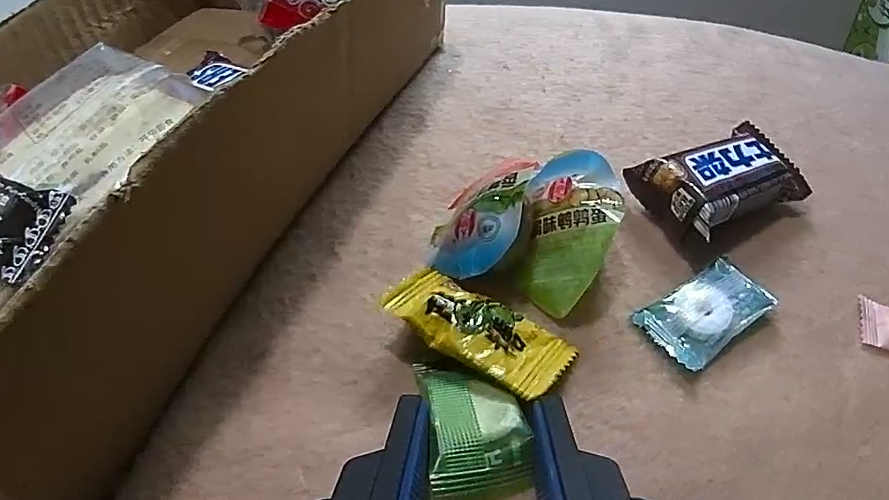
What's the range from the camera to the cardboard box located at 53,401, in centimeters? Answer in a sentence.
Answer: In camera coordinates, the cardboard box located at 53,401 has a depth of 7.8 cm.
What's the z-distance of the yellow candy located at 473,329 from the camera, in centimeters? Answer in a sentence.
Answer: The estimated depth of the yellow candy located at 473,329 from the camera is 13.3 cm.
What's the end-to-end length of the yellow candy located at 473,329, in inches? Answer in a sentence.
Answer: Lengthwise, the yellow candy located at 473,329 comes in at around 1.9 in.
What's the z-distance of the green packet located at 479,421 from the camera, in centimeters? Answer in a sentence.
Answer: The camera is separated from the green packet located at 479,421 by 12.0 cm.
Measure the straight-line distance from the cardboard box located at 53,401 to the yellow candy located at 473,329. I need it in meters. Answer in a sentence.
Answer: A string stretched from the cardboard box located at 53,401 to the yellow candy located at 473,329 would measure 0.098 m.
